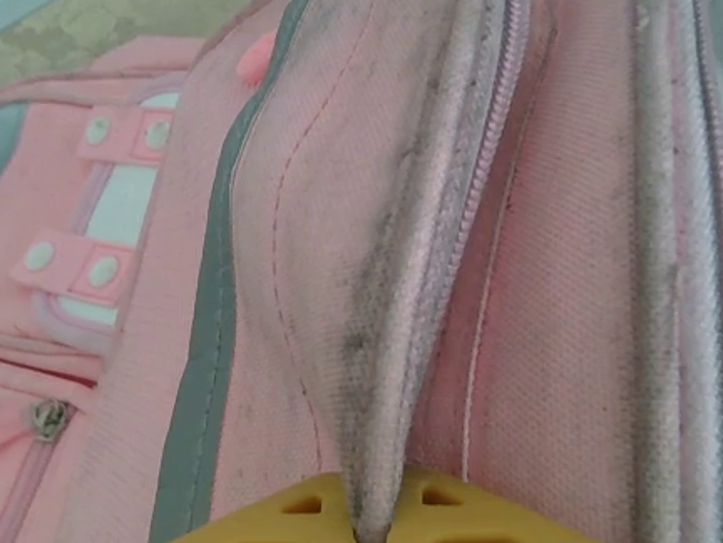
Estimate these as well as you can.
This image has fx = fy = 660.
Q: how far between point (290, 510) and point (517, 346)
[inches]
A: 1.5 in
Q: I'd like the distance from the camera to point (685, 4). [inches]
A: 3.8 in
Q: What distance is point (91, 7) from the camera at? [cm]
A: 44.0 cm
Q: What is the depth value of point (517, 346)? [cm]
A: 9.2 cm
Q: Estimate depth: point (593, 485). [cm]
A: 8.0 cm
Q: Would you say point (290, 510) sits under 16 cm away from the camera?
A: yep
